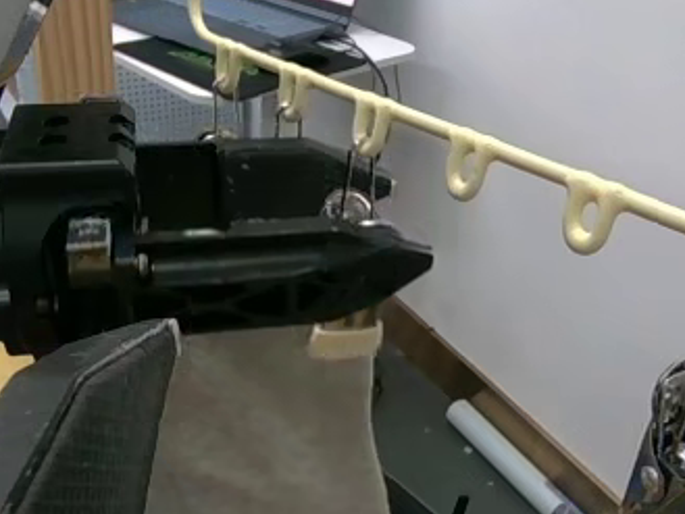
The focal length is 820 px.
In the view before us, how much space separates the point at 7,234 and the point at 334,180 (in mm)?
83

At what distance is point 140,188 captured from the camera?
8.01 inches

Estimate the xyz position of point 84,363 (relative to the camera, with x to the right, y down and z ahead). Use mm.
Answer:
(-26, 11, 85)

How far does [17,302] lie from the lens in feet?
0.589

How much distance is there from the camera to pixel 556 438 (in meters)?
1.217

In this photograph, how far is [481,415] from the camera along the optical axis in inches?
51.43

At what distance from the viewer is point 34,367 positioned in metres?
0.085

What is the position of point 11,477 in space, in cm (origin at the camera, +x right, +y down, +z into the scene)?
(-2.7, 1.8, 6.7)

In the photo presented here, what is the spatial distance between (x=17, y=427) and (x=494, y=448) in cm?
122.1

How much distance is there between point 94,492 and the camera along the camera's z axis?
0.258 feet

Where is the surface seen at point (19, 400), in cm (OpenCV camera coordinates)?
(-3.0, 1.3, 7.8)

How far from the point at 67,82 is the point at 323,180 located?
0.353 m

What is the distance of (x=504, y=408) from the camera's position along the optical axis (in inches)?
50.55

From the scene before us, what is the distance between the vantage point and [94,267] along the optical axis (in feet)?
0.570

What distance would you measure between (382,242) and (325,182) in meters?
0.030

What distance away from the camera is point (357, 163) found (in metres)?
0.216

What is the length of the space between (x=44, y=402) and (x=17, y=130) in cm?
12.6
